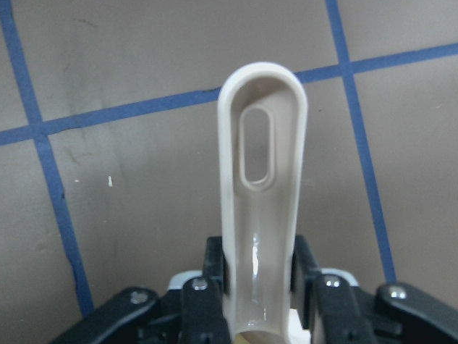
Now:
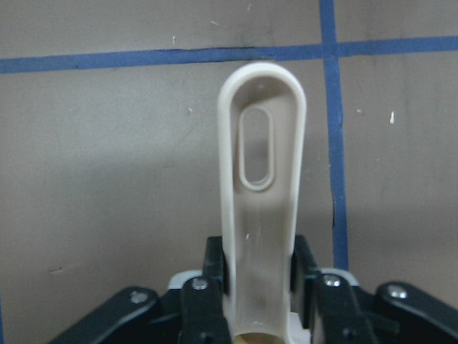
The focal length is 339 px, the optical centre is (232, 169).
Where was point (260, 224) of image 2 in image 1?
moved
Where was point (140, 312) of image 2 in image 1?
on the gripper
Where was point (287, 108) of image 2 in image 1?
moved
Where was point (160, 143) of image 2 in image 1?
out of view
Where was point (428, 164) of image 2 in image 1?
[152, 217]
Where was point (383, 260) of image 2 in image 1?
hidden
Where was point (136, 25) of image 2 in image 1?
out of view
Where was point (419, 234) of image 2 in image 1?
[156, 280]
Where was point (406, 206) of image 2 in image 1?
[139, 257]
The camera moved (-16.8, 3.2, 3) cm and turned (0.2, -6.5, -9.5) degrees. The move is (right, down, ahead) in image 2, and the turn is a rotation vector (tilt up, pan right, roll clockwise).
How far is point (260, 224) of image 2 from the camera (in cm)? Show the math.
In image 1: it moved, so can't triangulate
Depth by eye ≈ 14.9 cm
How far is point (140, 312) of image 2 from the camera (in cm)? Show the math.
In image 1: it moves with the camera, so can't triangulate
Depth by eye ≈ 10.0 cm
